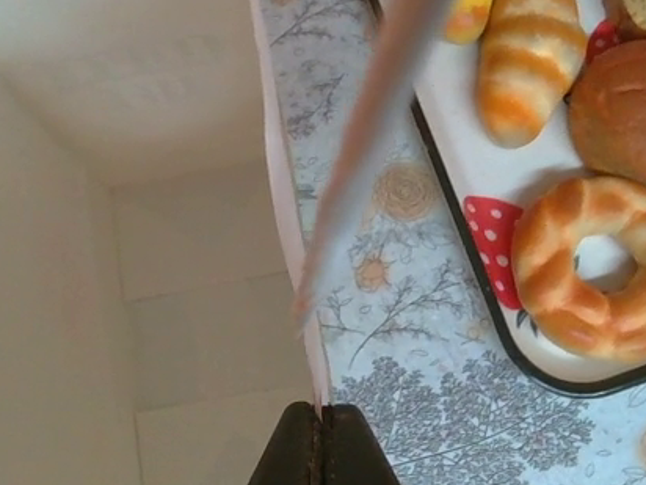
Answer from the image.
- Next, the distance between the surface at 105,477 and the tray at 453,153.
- Approx. 10.3 in
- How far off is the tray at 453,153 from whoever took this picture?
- Approx. 14.8 in
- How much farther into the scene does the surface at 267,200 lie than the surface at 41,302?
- Approx. 4.6 in
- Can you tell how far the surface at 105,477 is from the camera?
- Approx. 11.3 in
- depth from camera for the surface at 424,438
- Approx. 13.4 in
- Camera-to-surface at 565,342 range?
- Approx. 13.2 in
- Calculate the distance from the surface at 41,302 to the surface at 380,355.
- Approx. 7.2 in
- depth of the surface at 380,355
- Approx. 13.8 in
